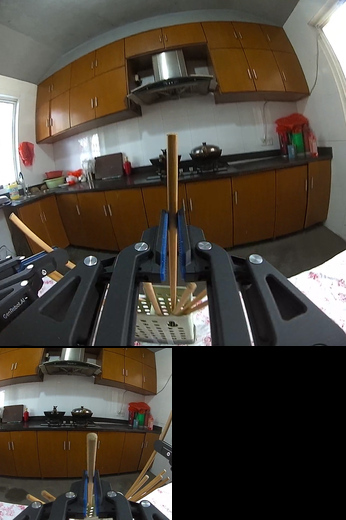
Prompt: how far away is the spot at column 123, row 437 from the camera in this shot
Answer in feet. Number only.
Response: 4.7

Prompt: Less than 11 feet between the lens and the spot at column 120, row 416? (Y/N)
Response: Y

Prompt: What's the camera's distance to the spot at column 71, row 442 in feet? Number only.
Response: 4.3

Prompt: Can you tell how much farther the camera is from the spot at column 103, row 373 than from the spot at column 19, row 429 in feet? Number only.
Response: 0.8

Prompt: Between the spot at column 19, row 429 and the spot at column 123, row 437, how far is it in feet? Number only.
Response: 4.4

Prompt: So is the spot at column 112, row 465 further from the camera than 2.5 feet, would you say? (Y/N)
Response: Y

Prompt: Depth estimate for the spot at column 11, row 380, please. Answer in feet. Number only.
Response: 3.9

